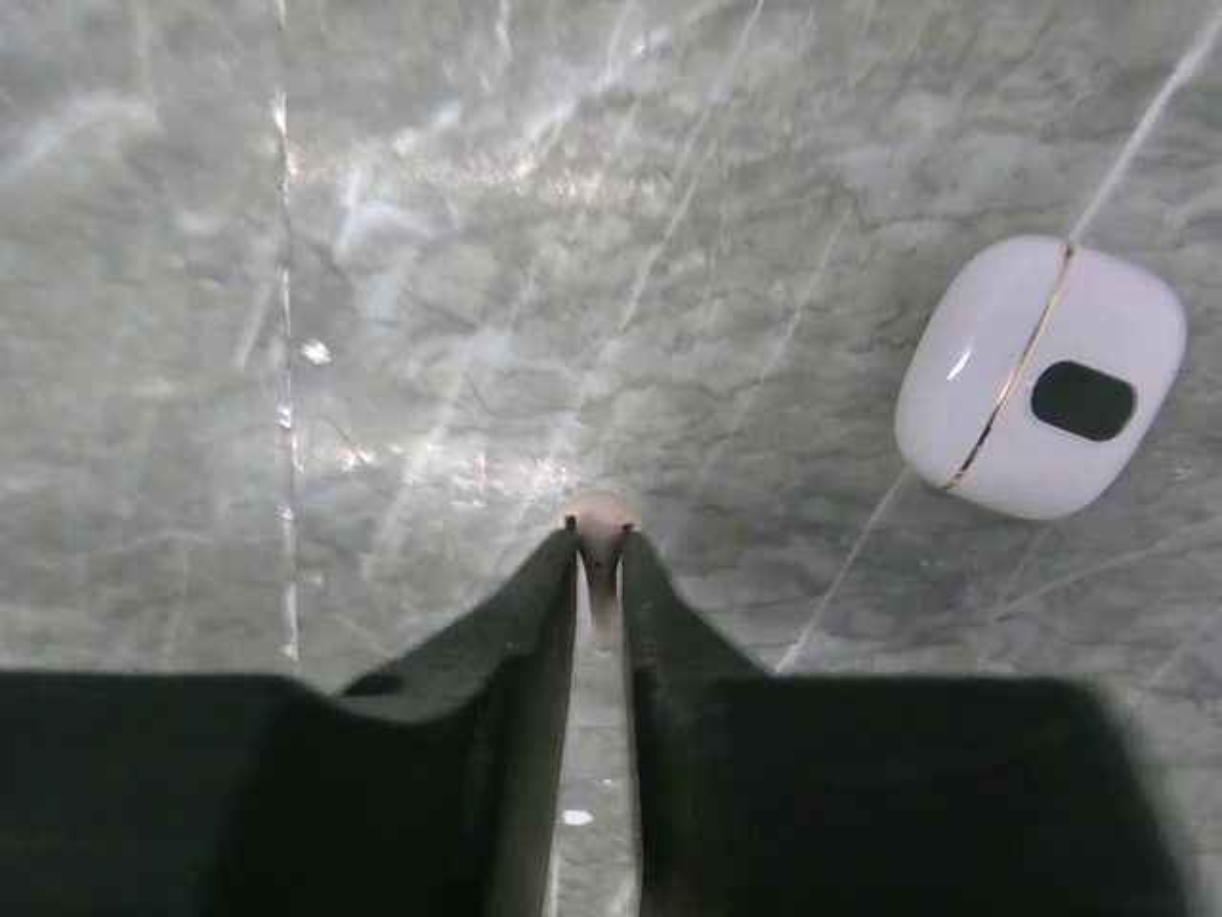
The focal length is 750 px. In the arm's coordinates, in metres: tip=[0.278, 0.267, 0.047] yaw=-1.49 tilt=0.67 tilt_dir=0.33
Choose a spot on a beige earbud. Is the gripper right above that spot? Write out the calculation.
Beige earbud: at (600, 514)
Going straight down, the gripper lands at: (615, 522)
Offset right in the image ≈ -0.006 m
Offset up in the image ≈ -0.002 m
Image right, in the arm's axes = (cos(yaw), sin(yaw)) = (cos(-1.49), sin(-1.49)) = (0.081, -0.997)
Image up, in the arm's axes = (-sin(yaw), cos(yaw)) = (0.997, 0.081)
Move = offset right · image right + offset up · image up = -0.006 · (0.081, -0.997) + (-0.002) · (0.997, 0.081) = (-0.002, 0.006) m
Goal = tip + move = (0.278, 0.267) + (-0.002, 0.006) = (0.276, 0.273) m
Distance to move = √((-0.002)² + 0.006²) = 0.006 m
Lined up (within 0.02 m)? 0.006 < 0.02, so yes
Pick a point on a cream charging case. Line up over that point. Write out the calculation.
Cream charging case: at (1051, 352)
Going straight down, the gripper lands at: (615, 522)
Offset right in the image ≈ 0.082 m
Offset up in the image ≈ 0.038 m
Image right, in the arm's axes = (cos(yaw), sin(yaw)) = (cos(-1.49), sin(-1.49)) = (0.081, -0.997)
Image up, in the arm's axes = (-sin(yaw), cos(yaw)) = (0.997, 0.081)
Move = offset right · image right + offset up · image up = 0.082 · (0.081, -0.997) + 0.038 · (0.997, 0.081) = (0.045, -0.079) m
Goal = tip + move = (0.278, 0.267) + (0.045, -0.079) = (0.323, 0.188) m
Distance to move = √(0.045² + (-0.079)²) = 0.091 m
Already lined up (within 0.02 m)? 0.091 ≥ 0.02, so no
